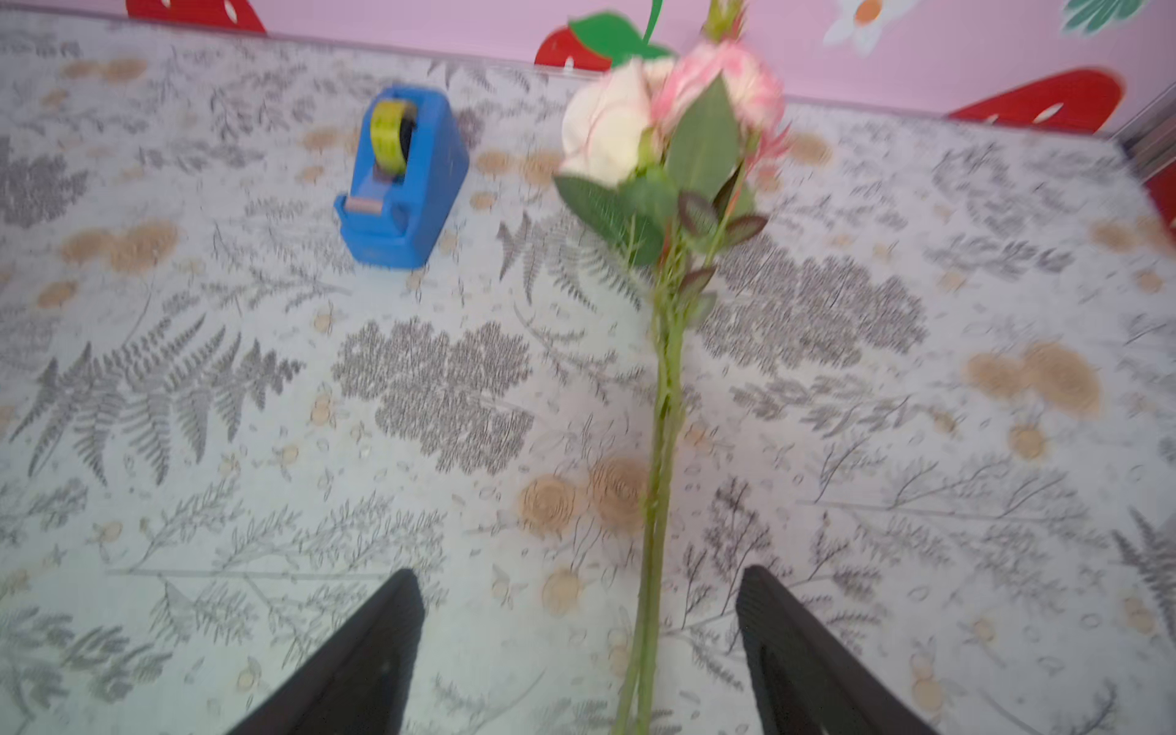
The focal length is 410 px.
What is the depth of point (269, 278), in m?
0.284
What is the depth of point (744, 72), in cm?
22.2
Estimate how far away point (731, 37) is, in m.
0.356
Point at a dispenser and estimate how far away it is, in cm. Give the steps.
Location: (400, 185)
Endpoints: (373, 265), (434, 89)
Size in pixels = √((434 - 373)² + (265 - 89)²) = 186 px
Physical size ≈ 12.3 cm
Distance from the camera = focal length × physical size / size in pixels = 410 × 12.3 / 186 = 27.1 cm
